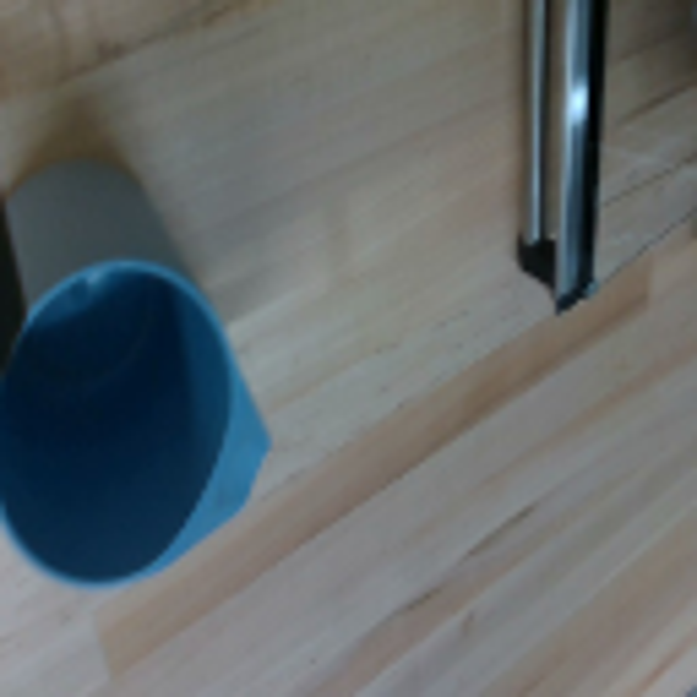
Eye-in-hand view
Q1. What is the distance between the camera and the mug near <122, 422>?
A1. Approximately 11.3 inches

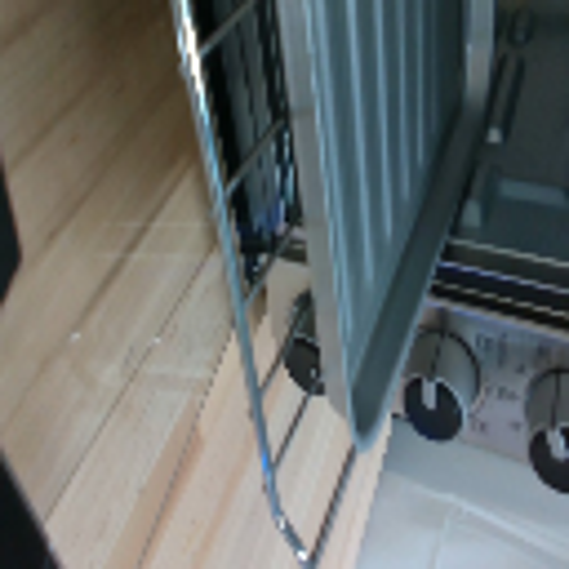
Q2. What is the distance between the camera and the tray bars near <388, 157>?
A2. Approximately 8.5 inches

